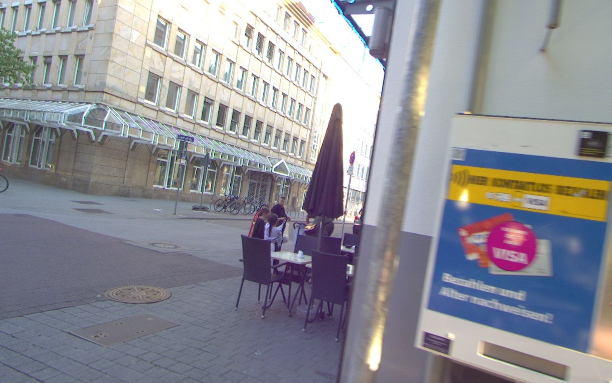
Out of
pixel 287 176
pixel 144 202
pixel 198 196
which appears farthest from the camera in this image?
pixel 287 176

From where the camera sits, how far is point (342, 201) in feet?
17.1

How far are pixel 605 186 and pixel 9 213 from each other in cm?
1384

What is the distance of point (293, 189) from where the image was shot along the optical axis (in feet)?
121

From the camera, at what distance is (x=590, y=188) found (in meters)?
1.47

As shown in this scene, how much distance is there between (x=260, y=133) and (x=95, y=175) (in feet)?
46.2

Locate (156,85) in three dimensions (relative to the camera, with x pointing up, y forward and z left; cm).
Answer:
(585, 2290, 857)

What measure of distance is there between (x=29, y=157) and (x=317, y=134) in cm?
2470

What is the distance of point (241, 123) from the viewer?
29.1 m

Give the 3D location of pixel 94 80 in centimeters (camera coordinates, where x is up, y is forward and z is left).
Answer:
(532, 2010, 1055)

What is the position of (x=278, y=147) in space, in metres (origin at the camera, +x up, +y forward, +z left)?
(3.64, 34.13, 2.31)

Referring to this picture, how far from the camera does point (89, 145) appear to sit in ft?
65.1

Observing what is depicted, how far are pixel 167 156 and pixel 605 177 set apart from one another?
24.4m

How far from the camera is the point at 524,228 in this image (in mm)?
1584

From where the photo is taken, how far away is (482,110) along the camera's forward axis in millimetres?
2064

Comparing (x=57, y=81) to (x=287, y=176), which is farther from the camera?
(x=287, y=176)

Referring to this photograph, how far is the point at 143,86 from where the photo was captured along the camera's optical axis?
70.5 feet

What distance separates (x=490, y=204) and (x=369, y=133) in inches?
2089

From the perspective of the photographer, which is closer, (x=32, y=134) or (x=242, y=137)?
(x=32, y=134)

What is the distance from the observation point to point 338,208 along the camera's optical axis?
516 cm

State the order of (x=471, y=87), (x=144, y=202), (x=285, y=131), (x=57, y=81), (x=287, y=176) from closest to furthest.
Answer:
(x=471, y=87) → (x=144, y=202) → (x=57, y=81) → (x=287, y=176) → (x=285, y=131)

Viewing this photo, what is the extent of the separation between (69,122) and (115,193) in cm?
425

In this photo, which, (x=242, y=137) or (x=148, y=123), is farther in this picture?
(x=242, y=137)
